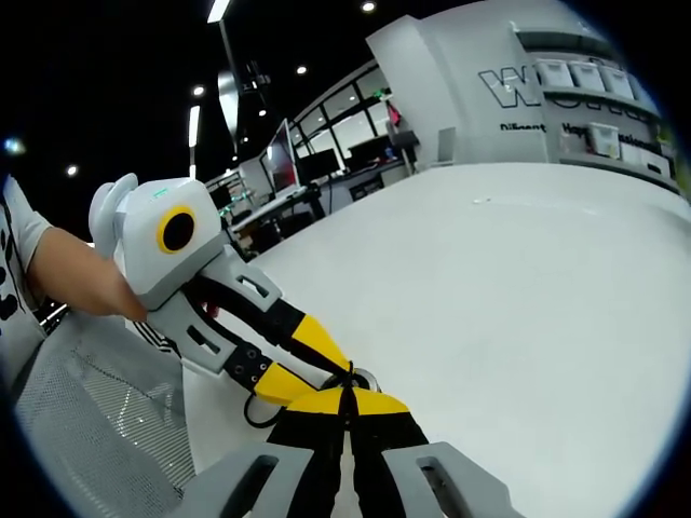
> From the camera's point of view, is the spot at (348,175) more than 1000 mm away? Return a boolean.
True
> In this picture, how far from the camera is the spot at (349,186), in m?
1.976 m.
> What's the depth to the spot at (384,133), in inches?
117.6 in.
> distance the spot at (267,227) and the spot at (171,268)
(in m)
3.590 m.
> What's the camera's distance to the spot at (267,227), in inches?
134.3 in.
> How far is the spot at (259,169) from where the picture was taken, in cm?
443.8 cm.
